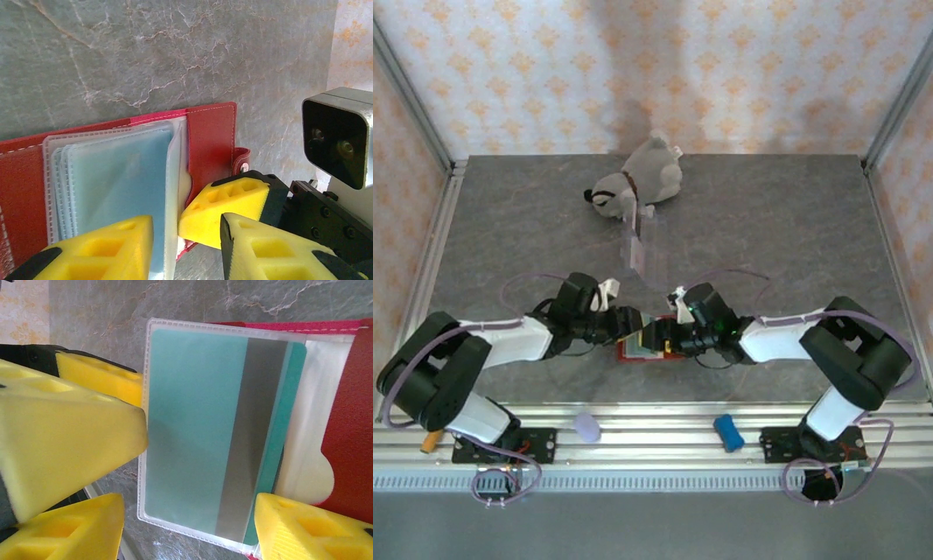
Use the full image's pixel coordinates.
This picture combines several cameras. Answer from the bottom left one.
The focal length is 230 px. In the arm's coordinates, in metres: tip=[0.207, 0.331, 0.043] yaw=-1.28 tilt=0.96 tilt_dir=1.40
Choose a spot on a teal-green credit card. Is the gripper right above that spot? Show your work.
Teal-green credit card: at (198, 426)
Where the gripper would land: (207, 497)
Offset right in the picture ≈ 0.000 m
Offset up in the picture ≈ 0.031 m
Picture right, in the arm's axes = (cos(yaw), sin(yaw)) = (cos(-1.28), sin(-1.28)) = (0.287, -0.958)
Picture up, in the arm's axes = (-sin(yaw), cos(yaw)) = (0.958, 0.287)
Move = offset right × picture right + offset up × picture up = 0.000 × (0.287, -0.958) + 0.031 × (0.958, 0.287) = (0.030, 0.009) m
Target = tip + move = (0.207, 0.331) + (0.030, 0.009) = (0.237, 0.340) m
Distance to move = √(0.030² + 0.009²) = 0.031 m
Lined up (within 0.02 m)? 0.031 ≥ 0.02, so no
